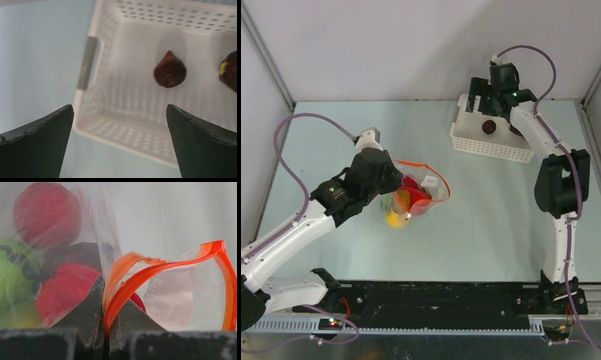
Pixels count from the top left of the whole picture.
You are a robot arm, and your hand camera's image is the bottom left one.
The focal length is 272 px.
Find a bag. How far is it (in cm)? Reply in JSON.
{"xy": [94, 186], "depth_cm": 37.5}
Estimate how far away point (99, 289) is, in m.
0.124
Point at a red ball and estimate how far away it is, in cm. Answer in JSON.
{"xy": [46, 214], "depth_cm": 31.0}
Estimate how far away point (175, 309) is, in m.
0.424
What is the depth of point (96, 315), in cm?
9.2
